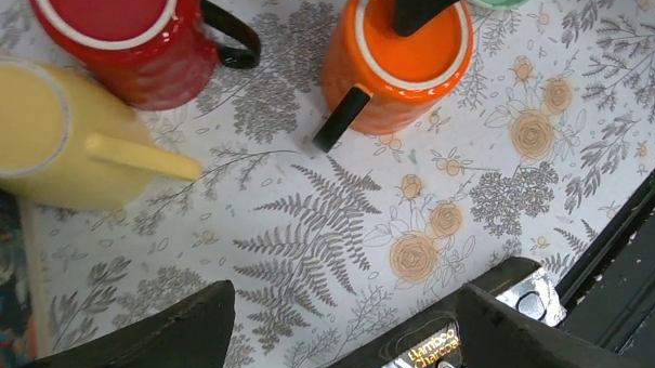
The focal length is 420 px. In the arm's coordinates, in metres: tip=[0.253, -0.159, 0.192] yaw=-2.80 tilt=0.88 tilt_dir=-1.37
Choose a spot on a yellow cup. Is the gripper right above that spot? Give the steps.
Yellow cup: pixel (78, 150)
Where the gripper would land: (304, 264)
Offset right in the picture ~ -0.120 m
Offset up in the picture ~ 0.062 m
Picture right, in the arm's axes = (cos(yaw), sin(yaw)) = (cos(-2.80), sin(-2.80)) = (-0.942, -0.335)
Picture up, in the arm's axes = (-sin(yaw), cos(yaw)) = (0.335, -0.942)
Move = offset right * picture right + offset up * picture up = -0.120 * (-0.942, -0.335) + 0.062 * (0.335, -0.942) = (0.134, -0.018) m
Target = tip + move = (0.253, -0.159) + (0.134, -0.018) = (0.387, -0.177) m
Length of the move = sqrt(0.134**2 + (-0.018)**2) = 0.135 m
Lined up (within 0.02 m)? 0.135 >= 0.02, so no
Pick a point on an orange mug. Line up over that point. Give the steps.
Orange mug: pixel (383, 77)
Where the gripper would land: (304, 264)
Offset right in the picture ~ 0.037 m
Offset up in the picture ~ 0.114 m
Picture right, in the arm's axes = (cos(yaw), sin(yaw)) = (cos(-2.80), sin(-2.80)) = (-0.942, -0.335)
Picture up, in the arm's axes = (-sin(yaw), cos(yaw)) = (0.335, -0.942)
Move = offset right * picture right + offset up * picture up = 0.037 * (-0.942, -0.335) + 0.114 * (0.335, -0.942) = (0.003, -0.120) m
Target = tip + move = (0.253, -0.159) + (0.003, -0.120) = (0.256, -0.279) m
Length of the move = sqrt(0.003**2 + (-0.120)**2) = 0.120 m
Already lined up (within 0.02 m)? 0.120 >= 0.02, so no
